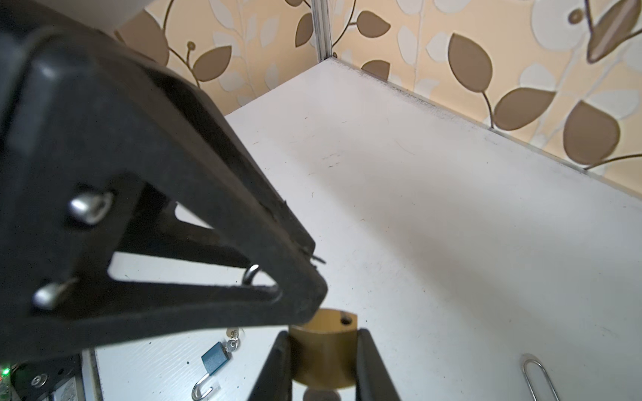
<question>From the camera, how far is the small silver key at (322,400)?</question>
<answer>I'd say 3.7 in.</answer>
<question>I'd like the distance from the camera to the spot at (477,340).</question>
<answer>Depth: 11.4 in.</answer>
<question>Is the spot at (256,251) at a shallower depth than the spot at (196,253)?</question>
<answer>Yes.</answer>
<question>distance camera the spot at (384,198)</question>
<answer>It's 16.6 in away.</answer>
